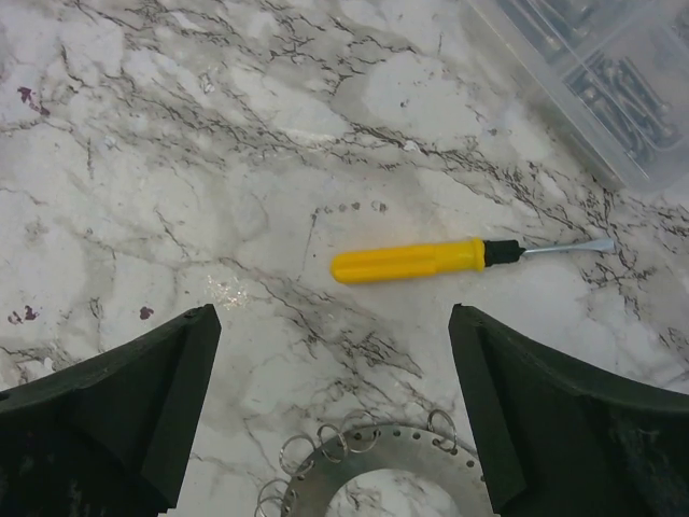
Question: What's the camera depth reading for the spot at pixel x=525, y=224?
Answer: 9.1 inches

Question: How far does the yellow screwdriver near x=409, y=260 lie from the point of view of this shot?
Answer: 8.8 inches

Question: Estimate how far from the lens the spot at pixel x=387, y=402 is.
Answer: 9.7 inches

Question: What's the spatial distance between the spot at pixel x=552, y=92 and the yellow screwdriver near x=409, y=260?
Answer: 4.1 inches

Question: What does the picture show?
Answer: A screwdriver lies on a marble-patterned surface between two dark gripper fingers, with a clear plastic box of metal hardware at the top right and a curved metal piece with small rings at the bottom.

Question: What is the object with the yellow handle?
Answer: It is a screwdriver.

